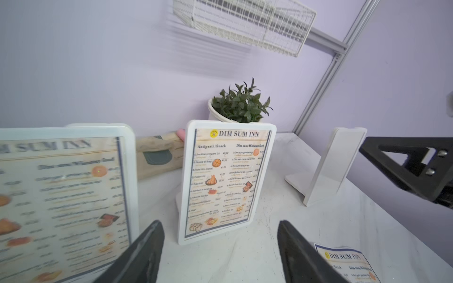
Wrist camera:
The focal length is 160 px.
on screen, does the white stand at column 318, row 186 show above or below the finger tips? Above.
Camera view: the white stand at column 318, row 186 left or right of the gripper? Right.
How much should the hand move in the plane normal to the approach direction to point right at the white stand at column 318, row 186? Right: 261 millimetres, then down: 213 millimetres.
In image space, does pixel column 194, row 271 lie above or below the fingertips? Below.
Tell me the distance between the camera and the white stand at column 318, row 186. 431 millimetres.
